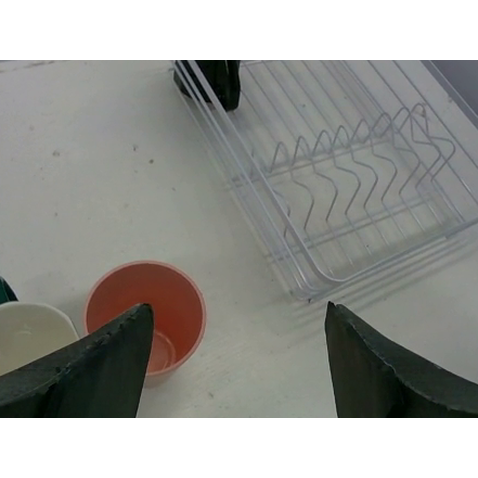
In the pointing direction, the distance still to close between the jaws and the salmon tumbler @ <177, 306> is 13.5 cm.
